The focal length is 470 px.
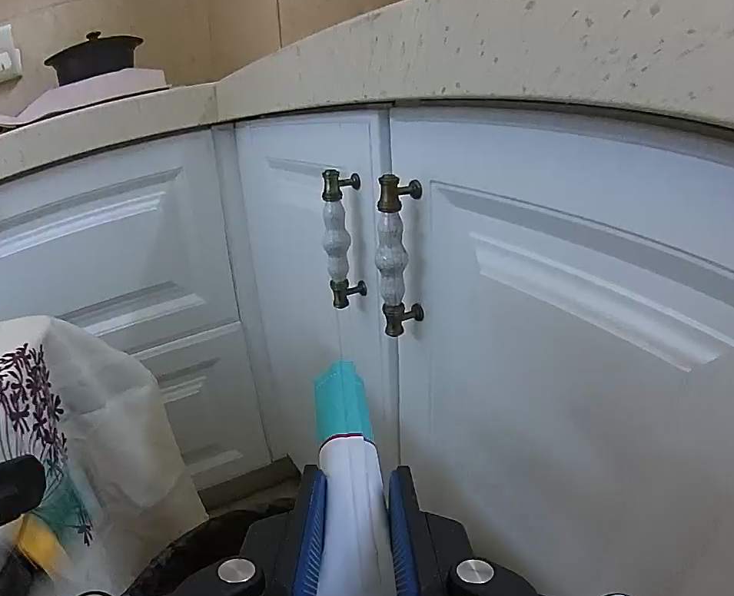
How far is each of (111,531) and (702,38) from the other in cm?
50.4

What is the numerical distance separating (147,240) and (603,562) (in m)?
0.670

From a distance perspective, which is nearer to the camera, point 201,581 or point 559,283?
point 201,581

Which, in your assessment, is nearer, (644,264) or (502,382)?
(644,264)

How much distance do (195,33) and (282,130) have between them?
81.7cm

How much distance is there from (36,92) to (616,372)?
126.3 centimetres

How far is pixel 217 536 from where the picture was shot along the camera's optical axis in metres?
0.337

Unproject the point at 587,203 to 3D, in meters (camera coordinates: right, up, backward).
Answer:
(0.103, 0.047, -0.204)

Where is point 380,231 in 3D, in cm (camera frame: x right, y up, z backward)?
(0.9, 4.5, -32.1)

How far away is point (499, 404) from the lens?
0.976 feet

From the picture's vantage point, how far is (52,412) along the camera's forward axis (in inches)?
11.53

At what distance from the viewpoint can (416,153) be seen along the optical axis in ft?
1.022

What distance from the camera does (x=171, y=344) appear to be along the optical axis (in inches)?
27.88

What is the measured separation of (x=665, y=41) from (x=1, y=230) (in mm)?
721

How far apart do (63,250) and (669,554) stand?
0.737 m

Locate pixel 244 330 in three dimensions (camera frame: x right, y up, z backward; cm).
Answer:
(-20.5, -5.2, -77.3)

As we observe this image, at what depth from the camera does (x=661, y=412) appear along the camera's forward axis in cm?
18.8

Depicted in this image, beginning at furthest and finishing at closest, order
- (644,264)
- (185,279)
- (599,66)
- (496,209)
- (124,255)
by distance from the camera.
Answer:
1. (185,279)
2. (124,255)
3. (496,209)
4. (644,264)
5. (599,66)

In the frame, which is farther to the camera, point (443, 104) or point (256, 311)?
point (256, 311)

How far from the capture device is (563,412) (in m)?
0.247

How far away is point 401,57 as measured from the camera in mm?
248

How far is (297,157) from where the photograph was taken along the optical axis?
0.477 meters

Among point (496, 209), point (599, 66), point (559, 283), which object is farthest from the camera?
point (496, 209)
